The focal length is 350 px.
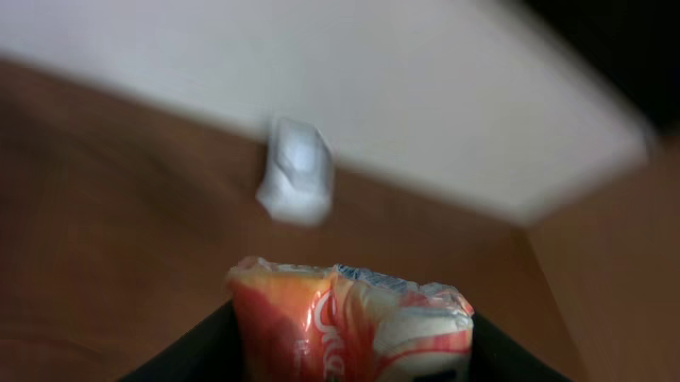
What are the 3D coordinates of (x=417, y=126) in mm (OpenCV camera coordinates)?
(136, -118, 634)

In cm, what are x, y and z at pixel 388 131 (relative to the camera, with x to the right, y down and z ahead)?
(8.4, -11.1, 63.4)

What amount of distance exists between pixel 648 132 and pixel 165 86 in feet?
3.22

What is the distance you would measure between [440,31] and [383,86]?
0.373ft

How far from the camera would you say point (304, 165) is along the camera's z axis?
534 millimetres

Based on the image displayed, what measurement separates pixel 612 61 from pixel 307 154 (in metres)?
0.55

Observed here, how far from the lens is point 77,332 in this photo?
0.34 metres

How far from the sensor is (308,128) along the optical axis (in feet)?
1.90

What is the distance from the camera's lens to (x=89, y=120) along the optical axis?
45.2 centimetres

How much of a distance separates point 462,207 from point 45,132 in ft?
2.76

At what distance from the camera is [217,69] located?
0.48 m

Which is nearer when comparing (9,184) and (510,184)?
(9,184)

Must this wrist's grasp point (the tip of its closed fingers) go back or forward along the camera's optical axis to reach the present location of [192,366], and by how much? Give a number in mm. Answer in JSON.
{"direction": "back", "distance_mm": 34}

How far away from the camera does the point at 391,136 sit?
0.65 metres

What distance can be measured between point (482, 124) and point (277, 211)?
0.42 m

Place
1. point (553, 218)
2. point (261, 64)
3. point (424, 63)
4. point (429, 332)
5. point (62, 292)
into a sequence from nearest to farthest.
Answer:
point (429, 332)
point (62, 292)
point (261, 64)
point (424, 63)
point (553, 218)

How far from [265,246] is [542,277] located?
2.705 ft

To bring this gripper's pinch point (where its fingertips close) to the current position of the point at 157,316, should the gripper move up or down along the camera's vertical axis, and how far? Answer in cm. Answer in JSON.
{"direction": "down", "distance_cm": 10.7}

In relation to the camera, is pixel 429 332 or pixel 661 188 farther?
pixel 661 188

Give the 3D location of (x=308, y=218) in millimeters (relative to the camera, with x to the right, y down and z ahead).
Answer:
(-54, 43, 552)

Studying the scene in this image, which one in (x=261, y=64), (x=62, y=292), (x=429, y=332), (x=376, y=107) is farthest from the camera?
(x=376, y=107)

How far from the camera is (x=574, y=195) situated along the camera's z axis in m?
0.94

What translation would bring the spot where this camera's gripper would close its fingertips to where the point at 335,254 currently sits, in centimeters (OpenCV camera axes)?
(-1.1, 7.1, 48.0)

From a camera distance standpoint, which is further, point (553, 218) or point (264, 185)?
point (553, 218)

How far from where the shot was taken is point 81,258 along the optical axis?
369 mm

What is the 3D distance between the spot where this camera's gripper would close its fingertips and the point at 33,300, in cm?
38.6

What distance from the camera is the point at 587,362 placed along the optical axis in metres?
0.84
